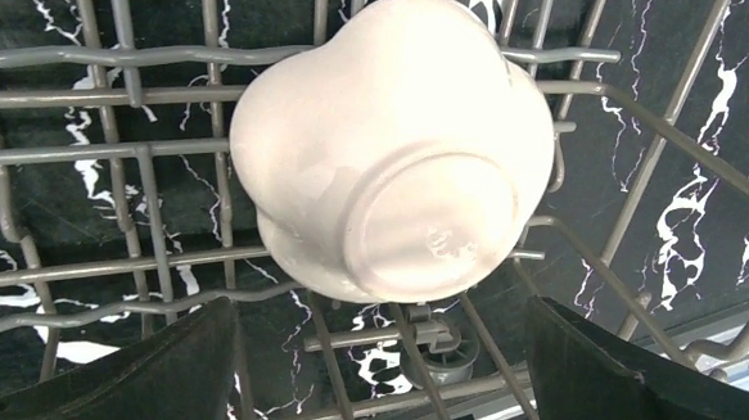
Right now, the white bowl seen at (393, 134) is 49 mm from the gripper tips.
